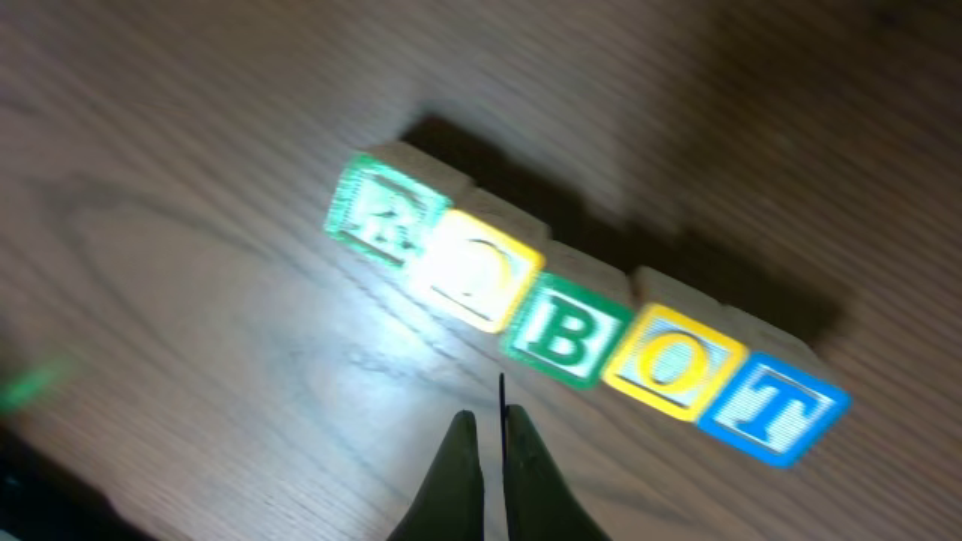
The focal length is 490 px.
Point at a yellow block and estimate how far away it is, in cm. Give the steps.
Pixel: (677, 359)
Edges: (624, 338), (721, 387)
Apparent size = sqrt((721 - 624)^2 + (387 - 338)^2) = 109 px
Actual size ≈ 3.0 cm
Distance from the camera = focal length * actual size / apparent size = 490 * 3.0 / 109 = 13.5 cm
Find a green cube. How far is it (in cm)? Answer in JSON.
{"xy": [399, 188], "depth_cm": 13.5}
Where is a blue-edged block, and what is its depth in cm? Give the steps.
Pixel: (776, 406)
Edges: (726, 388), (822, 435)
Apparent size = sqrt((822 - 726)^2 + (435 - 388)^2) = 107 px
Actual size ≈ 3.0 cm
Distance from the camera = focal length * actual size / apparent size = 490 * 3.0 / 107 = 13.7 cm
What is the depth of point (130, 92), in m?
0.175
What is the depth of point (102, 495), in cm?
26.6
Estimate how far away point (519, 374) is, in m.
0.183
